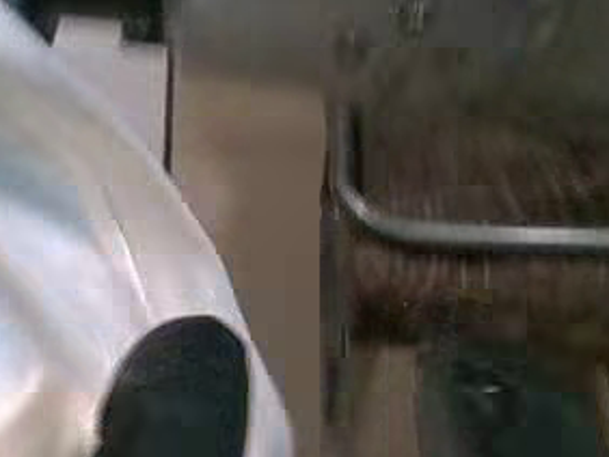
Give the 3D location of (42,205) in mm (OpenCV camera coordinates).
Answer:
(-36, -3, 119)

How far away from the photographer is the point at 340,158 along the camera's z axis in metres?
0.705

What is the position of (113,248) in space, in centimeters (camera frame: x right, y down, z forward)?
(-2.7, 0.3, 12.5)

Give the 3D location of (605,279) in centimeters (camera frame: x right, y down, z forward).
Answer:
(22.9, 4.0, 68.4)

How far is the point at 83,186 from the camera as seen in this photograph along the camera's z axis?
0.123 metres

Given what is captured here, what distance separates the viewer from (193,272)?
13.5 centimetres

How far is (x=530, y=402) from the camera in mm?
80

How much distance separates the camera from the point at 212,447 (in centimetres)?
7.4

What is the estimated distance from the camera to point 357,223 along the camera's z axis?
26.55 inches

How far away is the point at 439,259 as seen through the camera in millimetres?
672

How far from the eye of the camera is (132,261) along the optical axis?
12.6cm

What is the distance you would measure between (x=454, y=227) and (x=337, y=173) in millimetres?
99

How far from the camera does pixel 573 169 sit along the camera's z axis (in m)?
0.729
